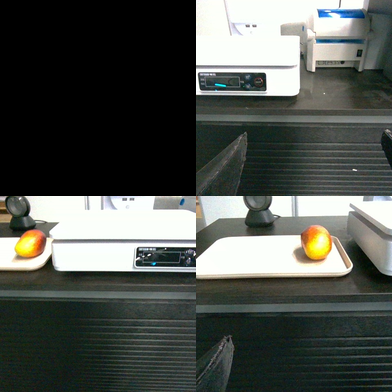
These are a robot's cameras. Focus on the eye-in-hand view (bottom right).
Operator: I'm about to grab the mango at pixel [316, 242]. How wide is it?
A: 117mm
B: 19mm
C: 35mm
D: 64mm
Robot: D
